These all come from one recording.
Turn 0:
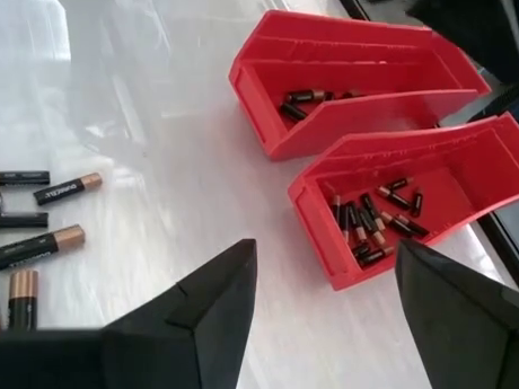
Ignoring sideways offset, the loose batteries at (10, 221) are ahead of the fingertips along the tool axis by 11 cm.
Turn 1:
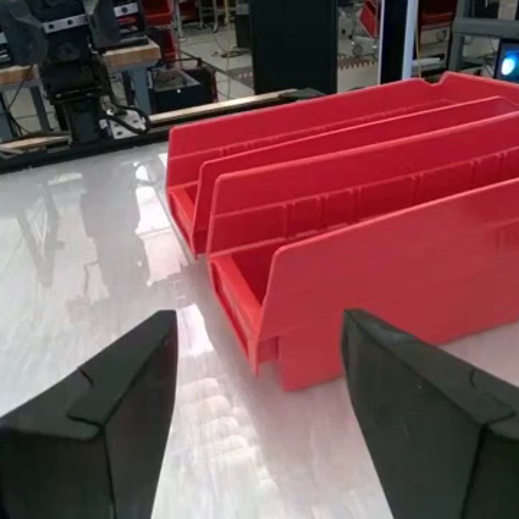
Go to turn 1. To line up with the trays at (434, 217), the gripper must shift right.
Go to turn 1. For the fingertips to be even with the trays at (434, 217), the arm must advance 12 cm.
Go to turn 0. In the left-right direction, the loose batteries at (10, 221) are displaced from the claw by 19 cm to the left.
